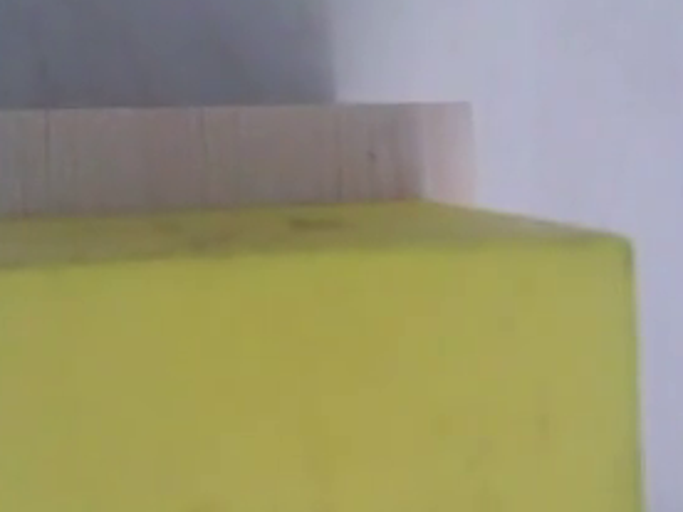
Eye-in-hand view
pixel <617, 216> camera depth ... 26 centimeters
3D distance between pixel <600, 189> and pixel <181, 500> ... 17 centimeters
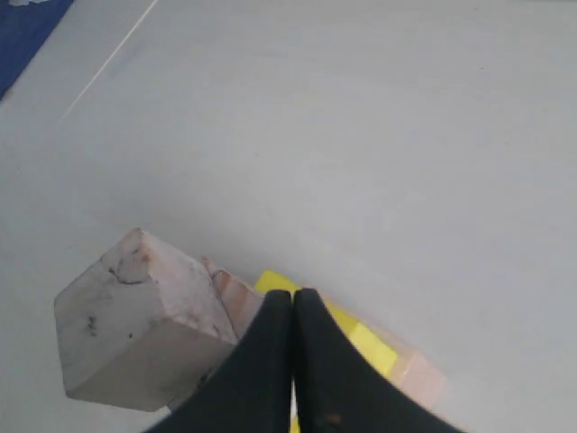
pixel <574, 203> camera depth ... 31 centimeters
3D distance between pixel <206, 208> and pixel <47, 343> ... 23 centimeters
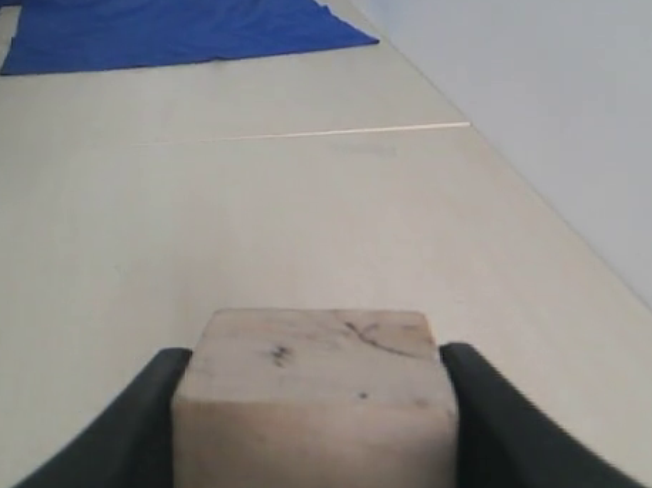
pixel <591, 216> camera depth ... 66 centimeters
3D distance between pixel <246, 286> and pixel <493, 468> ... 51 centimeters
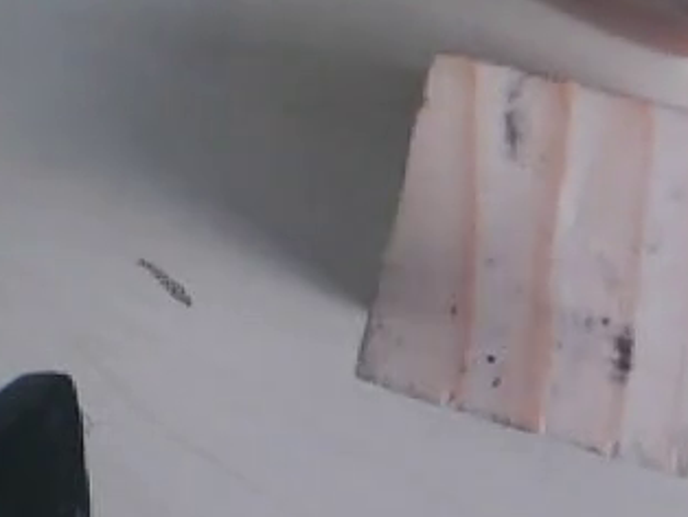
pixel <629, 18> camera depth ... 17 centimeters
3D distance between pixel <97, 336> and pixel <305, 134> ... 6 centimeters
